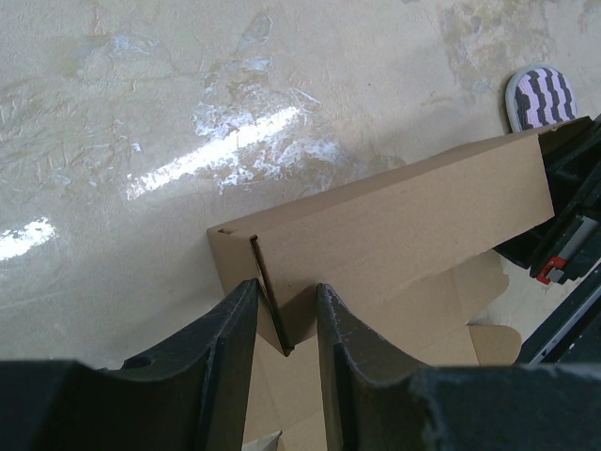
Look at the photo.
Quick one: depth of the point at 334,123, in inches?
The estimated depth of the point at 334,123 from the camera is 10.0 in.

Is the point at 150,281 farther from the camera than the point at 422,223, or is it the other way around?
In this photo, of the point at 150,281 and the point at 422,223, the more distant one is the point at 150,281.

Which would the camera see as farther away: the point at 119,207 or the point at 259,42?
Of the point at 119,207 and the point at 259,42, the camera is farther from the point at 259,42.

How far does the camera sit from the point at 208,357, in inches?
The distance from the camera to the point at 208,357 is 3.0 in.

